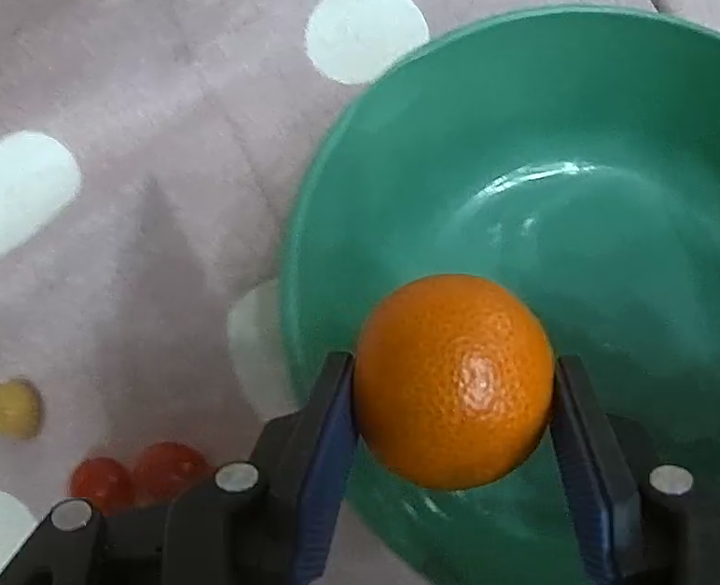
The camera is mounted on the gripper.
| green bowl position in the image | [461, 103] |
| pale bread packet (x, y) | Pale bread packet not visible |
